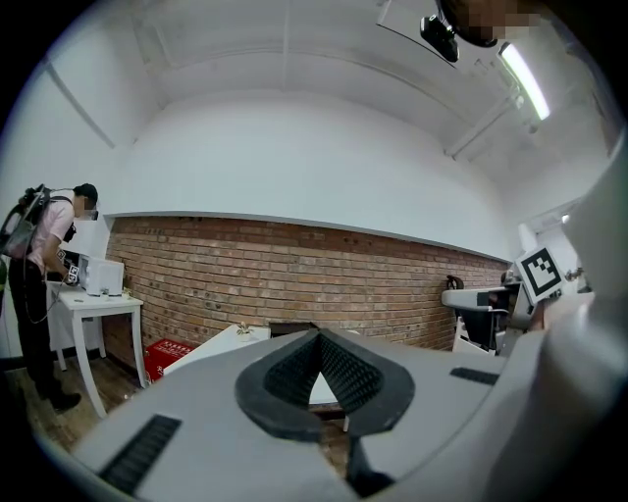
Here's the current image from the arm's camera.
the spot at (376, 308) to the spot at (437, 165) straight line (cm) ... 172.4
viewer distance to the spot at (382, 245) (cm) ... 107.8
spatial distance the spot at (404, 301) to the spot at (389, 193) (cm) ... 84.4
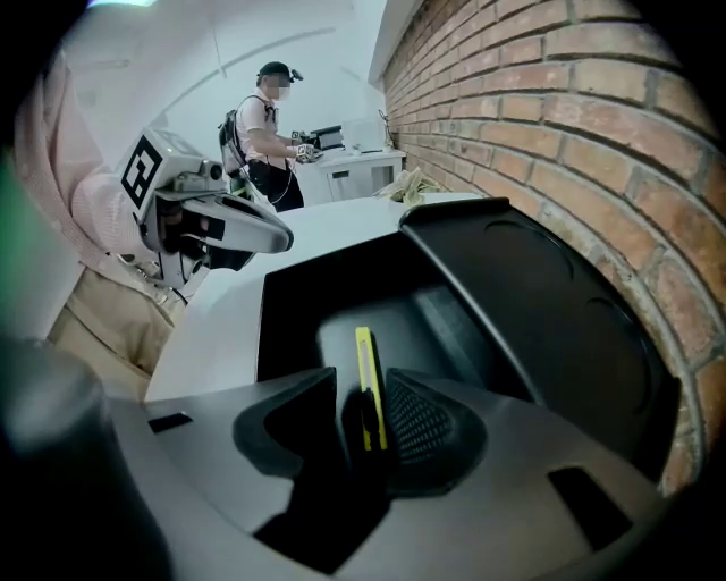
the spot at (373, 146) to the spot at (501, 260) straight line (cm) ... 126.2
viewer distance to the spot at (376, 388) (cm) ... 12.6
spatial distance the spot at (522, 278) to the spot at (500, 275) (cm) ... 1.6
